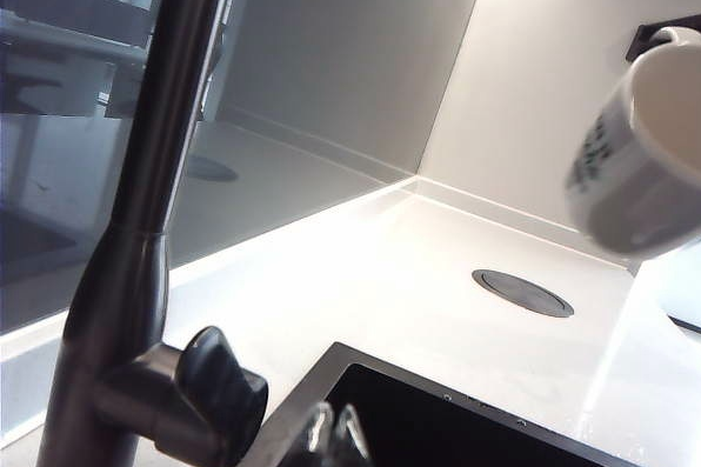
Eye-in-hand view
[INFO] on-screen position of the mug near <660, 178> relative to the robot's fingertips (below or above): above
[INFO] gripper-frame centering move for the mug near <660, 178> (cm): right 13.7, down 2.8
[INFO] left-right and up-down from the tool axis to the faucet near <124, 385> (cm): left 10.3, down 9.4
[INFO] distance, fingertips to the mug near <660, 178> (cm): 21.7
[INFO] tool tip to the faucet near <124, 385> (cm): 17.1
